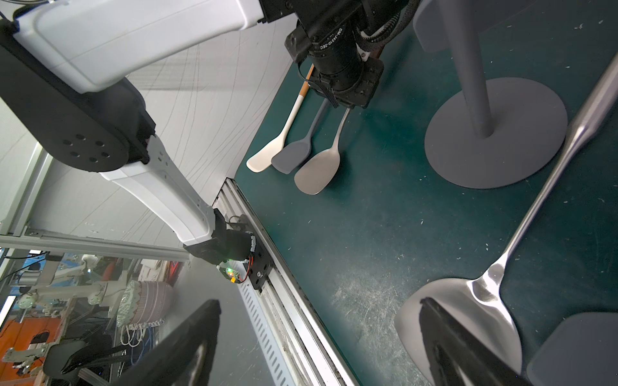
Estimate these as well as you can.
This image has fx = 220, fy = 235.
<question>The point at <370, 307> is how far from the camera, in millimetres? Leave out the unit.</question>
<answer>305</answer>
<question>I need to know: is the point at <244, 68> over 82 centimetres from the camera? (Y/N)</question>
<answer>N.</answer>
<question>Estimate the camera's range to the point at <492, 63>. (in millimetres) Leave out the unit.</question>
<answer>296</answer>
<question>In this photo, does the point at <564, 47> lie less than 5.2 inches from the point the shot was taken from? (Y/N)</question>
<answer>N.</answer>
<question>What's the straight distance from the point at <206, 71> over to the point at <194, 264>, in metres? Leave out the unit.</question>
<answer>0.557</answer>
